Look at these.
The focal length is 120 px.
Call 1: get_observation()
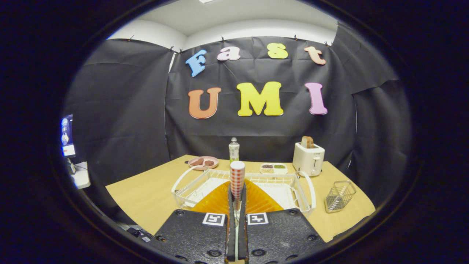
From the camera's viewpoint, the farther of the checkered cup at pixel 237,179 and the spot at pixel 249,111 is the spot at pixel 249,111.
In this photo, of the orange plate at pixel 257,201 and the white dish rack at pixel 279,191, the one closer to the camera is the orange plate.
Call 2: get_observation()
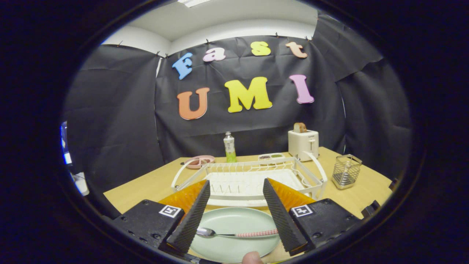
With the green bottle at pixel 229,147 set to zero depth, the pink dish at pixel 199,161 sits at 4 in.
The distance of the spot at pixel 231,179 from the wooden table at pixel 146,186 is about 15 in.
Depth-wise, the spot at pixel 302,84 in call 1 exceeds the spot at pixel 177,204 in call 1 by 20 in.
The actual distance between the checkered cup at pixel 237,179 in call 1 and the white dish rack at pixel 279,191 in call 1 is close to 15 in.
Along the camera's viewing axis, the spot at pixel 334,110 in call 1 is 29 in out.
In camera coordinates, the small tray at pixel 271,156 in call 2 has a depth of 27 in.
